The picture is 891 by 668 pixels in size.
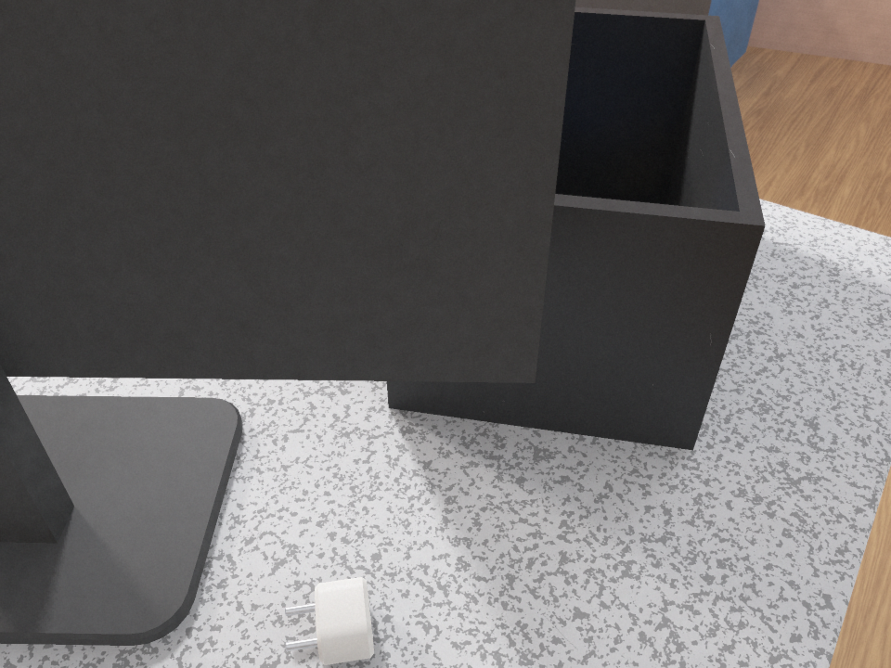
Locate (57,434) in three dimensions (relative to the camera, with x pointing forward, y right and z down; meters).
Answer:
(0.493, -0.247, 0.064)

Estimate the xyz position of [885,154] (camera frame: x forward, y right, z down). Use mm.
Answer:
(2375, 1348, -550)

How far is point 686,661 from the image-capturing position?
392 mm

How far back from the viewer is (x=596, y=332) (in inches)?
17.61

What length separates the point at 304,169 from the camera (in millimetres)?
305

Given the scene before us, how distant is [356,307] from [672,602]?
234 mm

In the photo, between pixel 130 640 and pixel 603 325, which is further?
pixel 603 325

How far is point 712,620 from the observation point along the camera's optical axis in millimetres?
409

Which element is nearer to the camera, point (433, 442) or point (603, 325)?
point (603, 325)

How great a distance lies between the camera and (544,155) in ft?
0.981

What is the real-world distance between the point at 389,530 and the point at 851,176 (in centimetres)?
226.9

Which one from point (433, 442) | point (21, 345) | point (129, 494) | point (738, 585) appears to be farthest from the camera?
point (433, 442)

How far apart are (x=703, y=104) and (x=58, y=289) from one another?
1.434 feet

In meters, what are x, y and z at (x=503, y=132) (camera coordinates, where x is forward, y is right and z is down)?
(0.293, 0.022, -0.076)

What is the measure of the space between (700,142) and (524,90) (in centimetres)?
31.0

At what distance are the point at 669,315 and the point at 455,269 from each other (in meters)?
0.154

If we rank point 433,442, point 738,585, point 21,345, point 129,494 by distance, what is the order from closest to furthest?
point 21,345
point 738,585
point 129,494
point 433,442

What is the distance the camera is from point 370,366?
375mm

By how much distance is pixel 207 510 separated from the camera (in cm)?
44.9

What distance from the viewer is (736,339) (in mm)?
576

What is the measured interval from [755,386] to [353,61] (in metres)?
0.385

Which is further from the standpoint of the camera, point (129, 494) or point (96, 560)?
point (129, 494)

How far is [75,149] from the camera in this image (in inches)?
11.85
